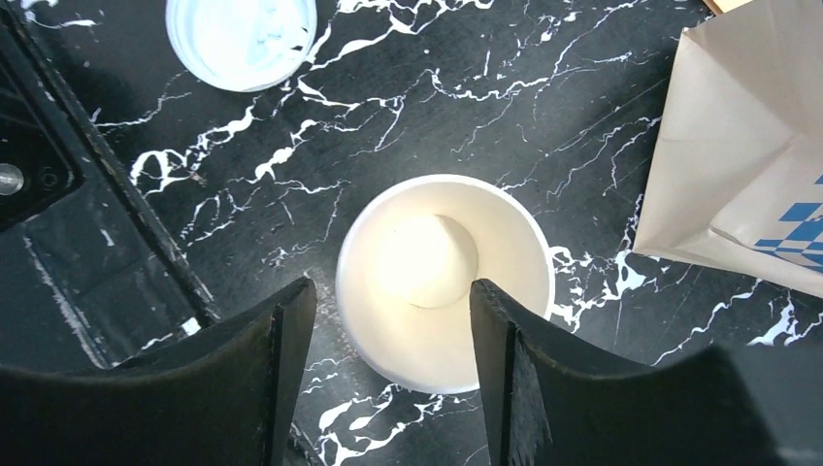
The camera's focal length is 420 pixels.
What is the distance that the fingertips are from the white lid? (Unit: millimeters)
=> Approximately 213 mm
How far is it from the fingertips to the white cup located at x=444, y=233? (Unit: millimeters)
=> Approximately 98 mm
